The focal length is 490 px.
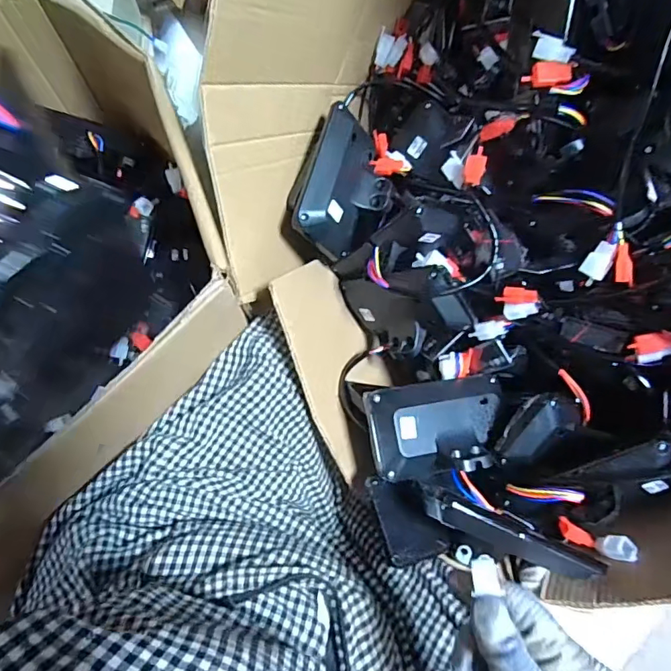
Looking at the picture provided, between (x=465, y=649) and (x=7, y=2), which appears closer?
(x=465, y=649)

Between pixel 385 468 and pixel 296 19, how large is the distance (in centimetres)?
44.2

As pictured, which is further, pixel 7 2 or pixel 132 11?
pixel 132 11

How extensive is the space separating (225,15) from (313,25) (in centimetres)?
13.3

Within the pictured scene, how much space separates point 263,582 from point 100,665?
182mm

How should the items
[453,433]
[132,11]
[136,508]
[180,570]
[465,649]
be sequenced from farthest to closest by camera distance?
[132,11]
[453,433]
[136,508]
[180,570]
[465,649]

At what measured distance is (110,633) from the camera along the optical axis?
22.4 centimetres

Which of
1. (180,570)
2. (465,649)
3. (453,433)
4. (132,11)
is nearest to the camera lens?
(465,649)

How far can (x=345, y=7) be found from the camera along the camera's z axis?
0.51m

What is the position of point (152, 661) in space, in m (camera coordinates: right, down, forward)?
(-0.084, 0.150, 0.219)

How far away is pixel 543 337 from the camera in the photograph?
530 millimetres

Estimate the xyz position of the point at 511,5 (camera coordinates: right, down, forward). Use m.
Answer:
(0.176, -0.330, 0.501)

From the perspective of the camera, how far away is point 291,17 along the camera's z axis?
465mm

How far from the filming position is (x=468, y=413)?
0.51 meters

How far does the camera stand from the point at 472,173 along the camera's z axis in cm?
49.1

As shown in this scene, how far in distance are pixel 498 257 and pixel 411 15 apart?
0.32m

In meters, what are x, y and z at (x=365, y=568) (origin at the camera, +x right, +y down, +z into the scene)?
(0.029, 0.230, 0.478)

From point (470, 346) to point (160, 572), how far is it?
375mm

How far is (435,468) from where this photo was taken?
0.49 meters

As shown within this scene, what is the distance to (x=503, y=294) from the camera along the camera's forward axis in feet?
1.65

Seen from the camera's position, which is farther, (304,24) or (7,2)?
(7,2)

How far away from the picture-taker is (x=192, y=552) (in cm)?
39.7

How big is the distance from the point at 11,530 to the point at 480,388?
526 millimetres
